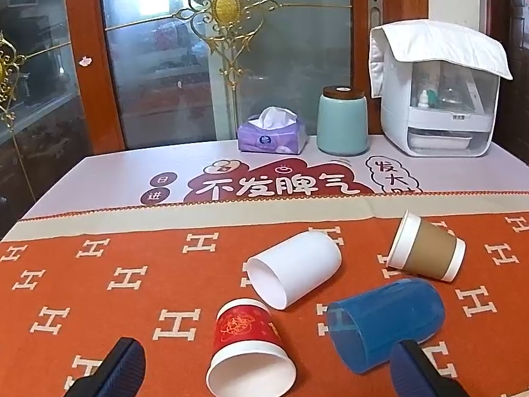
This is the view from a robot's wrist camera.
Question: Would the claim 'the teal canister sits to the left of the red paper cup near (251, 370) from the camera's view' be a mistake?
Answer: yes

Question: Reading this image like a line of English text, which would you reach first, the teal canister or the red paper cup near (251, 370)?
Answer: the red paper cup

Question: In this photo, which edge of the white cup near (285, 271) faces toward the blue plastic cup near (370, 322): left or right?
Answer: right

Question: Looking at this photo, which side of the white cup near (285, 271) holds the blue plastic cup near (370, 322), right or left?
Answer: right

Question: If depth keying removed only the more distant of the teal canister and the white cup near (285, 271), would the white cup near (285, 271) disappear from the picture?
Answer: no

